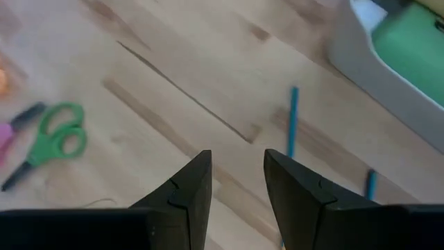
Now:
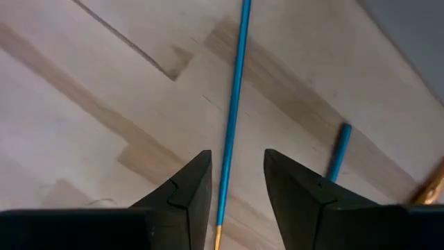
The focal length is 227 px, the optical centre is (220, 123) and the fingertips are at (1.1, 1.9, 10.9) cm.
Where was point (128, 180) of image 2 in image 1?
[220, 212]
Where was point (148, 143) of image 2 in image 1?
[235, 185]
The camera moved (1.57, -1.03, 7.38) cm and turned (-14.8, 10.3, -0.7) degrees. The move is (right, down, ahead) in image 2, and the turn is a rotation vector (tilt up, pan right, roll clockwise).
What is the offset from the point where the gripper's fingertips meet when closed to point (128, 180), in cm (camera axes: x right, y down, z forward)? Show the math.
Match in image 1: (220, 212)
Lens distortion: small
Corrected for the turn = (220, 212) rotated by (14.8, -10.3, 0.7) degrees = (179, 150)
Shift in x = 179 - 128 = 51 px
Pixels from centre = 179 - 220 = -41 px
Depth = (focal length × move right - pixels from centre × move ahead) / shift = (227 × 1.57 - (-41) × 7.38) / 51 = (356.39 - (-302.58)) / 51 = 658.97 / 51 = 12.9 cm
Right of the camera = (x - centre x) × depth / focal length = (128 - 220) × 12.9 / 227 = -5.2 cm
Down from the camera = (y - centre y) × depth / focal length = (180 - 123) × 12.9 / 227 = 3.2 cm
From the fingertips = (right, down, depth) - fingertips = (-5.2, 3.2, 12.9) - (1.1, 1.9, 10.9) = (-6.3, 1.3, 2.0) cm
If I closed now, would that point be between the fingertips? no
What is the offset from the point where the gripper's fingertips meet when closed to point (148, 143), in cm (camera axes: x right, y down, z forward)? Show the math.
Match in image 1: (235, 185)
Lens distortion: small
Corrected for the turn = (235, 185) rotated by (14.8, -10.3, 0.7) degrees = (194, 125)
Shift in x = 194 - 148 = 46 px
Pixels from centre = 194 - 220 = -26 px
Depth = (focal length × move right - pixels from centre × move ahead) / shift = (227 × 1.57 - (-26) × 7.38) / 46 = (356.39 - (-191.88)) / 46 = 548.27 / 46 = 11.9 cm
Right of the camera = (x - centre x) × depth / focal length = (148 - 220) × 11.9 / 227 = -3.8 cm
Down from the camera = (y - centre y) × depth / focal length = (143 - 123) × 11.9 / 227 = 1.0 cm
From the fingertips = (right, down, depth) - fingertips = (-3.8, 1.0, 11.9) - (1.1, 1.9, 10.9) = (-4.9, -0.9, 1.0) cm
If I closed now, would that point be between the fingertips? maybe
